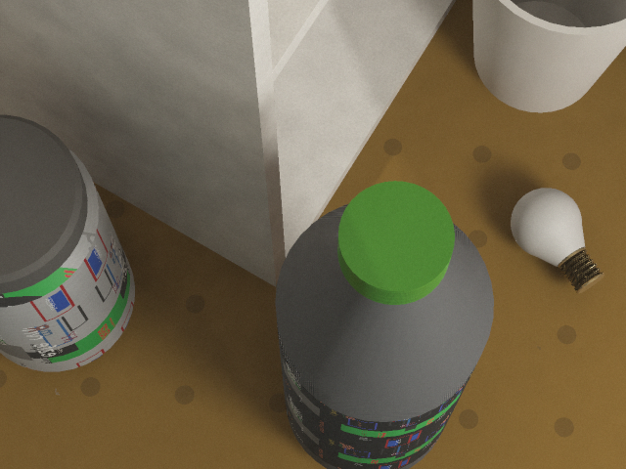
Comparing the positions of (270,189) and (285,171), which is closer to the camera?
(270,189)

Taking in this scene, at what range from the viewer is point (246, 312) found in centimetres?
55.8

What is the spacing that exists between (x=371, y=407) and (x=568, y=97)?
0.221 metres

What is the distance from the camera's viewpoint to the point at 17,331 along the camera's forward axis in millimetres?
482

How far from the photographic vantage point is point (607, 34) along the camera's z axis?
1.616 ft

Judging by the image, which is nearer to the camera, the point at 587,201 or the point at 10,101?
the point at 10,101

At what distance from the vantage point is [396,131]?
1.912 ft

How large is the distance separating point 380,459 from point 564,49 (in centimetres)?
16.7

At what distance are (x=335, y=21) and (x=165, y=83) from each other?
192 mm

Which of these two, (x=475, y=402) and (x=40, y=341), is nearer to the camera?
(x=40, y=341)

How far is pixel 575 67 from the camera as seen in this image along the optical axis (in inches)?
20.75

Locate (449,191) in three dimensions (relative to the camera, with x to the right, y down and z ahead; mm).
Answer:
(58, -18, 574)

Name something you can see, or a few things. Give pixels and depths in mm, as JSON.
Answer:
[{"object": "bottle", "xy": [380, 327], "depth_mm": 372}]

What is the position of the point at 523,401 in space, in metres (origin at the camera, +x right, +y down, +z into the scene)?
(0.085, 0.067, 0.546)

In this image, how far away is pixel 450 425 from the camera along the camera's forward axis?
0.543 m

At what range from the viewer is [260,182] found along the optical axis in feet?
1.464

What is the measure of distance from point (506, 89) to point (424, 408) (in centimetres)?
20.3

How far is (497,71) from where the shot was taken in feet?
1.835
